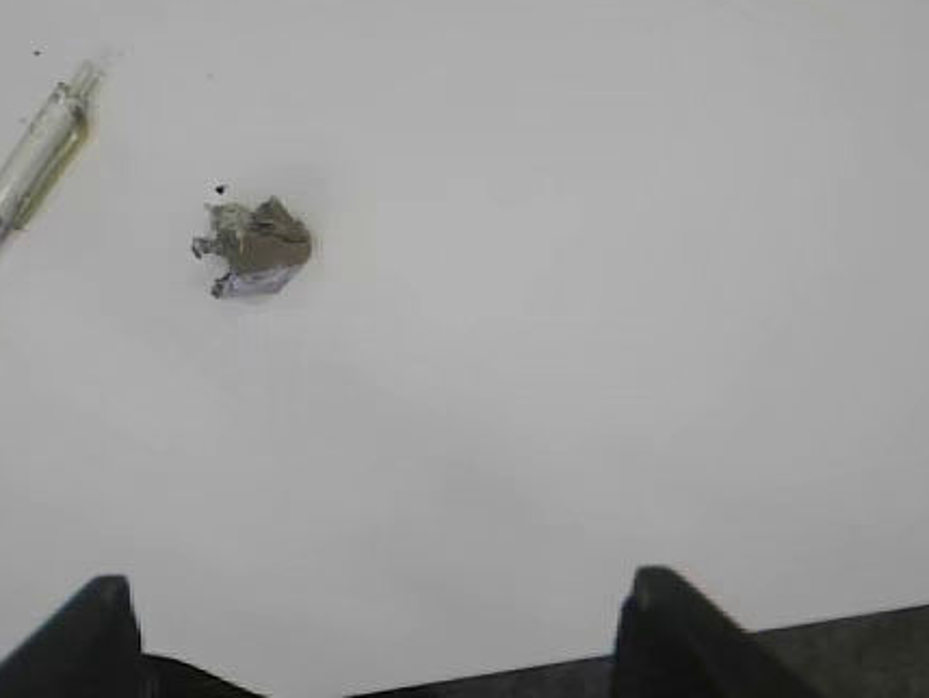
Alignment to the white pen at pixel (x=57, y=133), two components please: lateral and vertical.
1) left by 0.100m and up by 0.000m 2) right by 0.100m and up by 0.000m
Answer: 1)
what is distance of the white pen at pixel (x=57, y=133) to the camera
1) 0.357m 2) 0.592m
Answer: 1)
